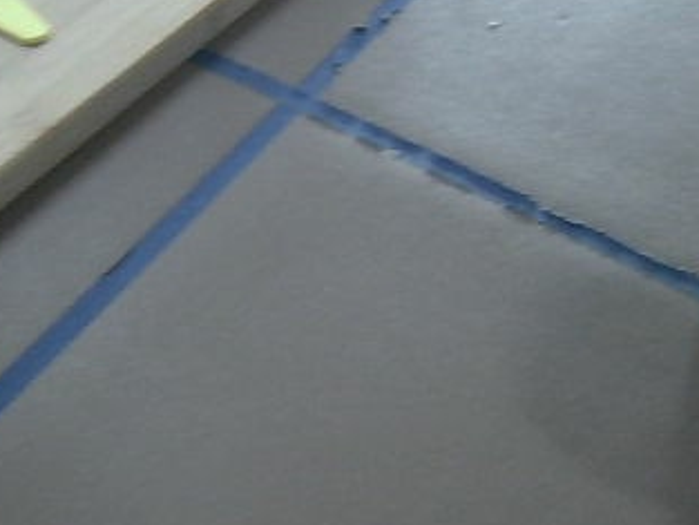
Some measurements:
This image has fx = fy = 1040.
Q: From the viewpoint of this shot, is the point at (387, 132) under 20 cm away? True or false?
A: false
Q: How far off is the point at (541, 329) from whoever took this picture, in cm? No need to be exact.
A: 33
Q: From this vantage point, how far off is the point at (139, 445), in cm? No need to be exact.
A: 30
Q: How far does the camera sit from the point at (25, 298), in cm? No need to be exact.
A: 33
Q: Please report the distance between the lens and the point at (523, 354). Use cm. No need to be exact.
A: 32
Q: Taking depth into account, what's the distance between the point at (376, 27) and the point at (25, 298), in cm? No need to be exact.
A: 18
